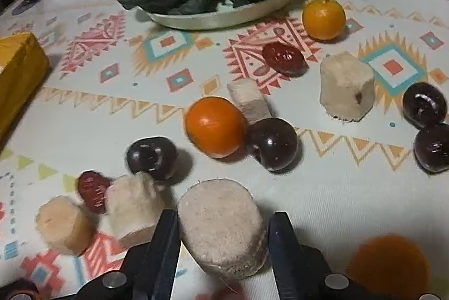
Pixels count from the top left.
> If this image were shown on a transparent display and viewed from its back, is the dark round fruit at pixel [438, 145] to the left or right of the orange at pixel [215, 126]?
Left.
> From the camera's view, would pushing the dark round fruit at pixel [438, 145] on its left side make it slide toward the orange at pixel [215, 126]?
No.
